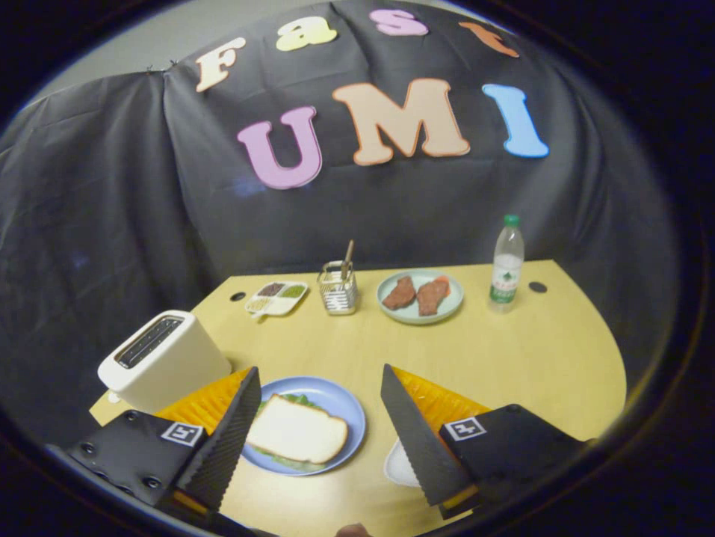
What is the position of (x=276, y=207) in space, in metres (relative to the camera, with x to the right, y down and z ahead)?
(-0.282, -0.251, 0.810)

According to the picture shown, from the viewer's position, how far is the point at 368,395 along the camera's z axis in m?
0.36

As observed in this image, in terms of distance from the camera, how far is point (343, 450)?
0.804 ft

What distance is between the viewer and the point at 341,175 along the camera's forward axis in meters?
0.72

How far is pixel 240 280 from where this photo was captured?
81.2 cm

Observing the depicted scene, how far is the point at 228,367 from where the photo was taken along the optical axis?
393mm

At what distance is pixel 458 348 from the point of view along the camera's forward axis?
1.393 ft

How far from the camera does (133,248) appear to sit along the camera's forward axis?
2.067 feet

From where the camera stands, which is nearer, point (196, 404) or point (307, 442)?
point (196, 404)

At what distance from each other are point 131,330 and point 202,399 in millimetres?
928

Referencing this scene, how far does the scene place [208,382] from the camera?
12.99 inches

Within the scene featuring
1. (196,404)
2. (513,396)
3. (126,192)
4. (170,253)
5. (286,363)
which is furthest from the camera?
(170,253)

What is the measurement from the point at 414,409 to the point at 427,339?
40.0 centimetres

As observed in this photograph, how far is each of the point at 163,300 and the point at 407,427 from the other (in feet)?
3.45

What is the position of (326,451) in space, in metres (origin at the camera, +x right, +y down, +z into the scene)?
(-0.030, 0.275, 0.233)

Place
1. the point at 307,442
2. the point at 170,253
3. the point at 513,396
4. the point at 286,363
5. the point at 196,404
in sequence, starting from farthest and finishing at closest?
1. the point at 170,253
2. the point at 286,363
3. the point at 513,396
4. the point at 307,442
5. the point at 196,404

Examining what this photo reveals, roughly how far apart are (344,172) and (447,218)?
1.161 ft

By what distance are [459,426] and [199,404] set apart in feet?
0.37

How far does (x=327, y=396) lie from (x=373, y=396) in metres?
0.08

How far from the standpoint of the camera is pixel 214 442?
0.180ft

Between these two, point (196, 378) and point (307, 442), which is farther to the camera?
point (196, 378)

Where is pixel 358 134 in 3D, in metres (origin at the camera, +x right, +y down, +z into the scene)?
(0.017, -0.458, 0.630)

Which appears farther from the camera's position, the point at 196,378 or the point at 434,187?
the point at 434,187
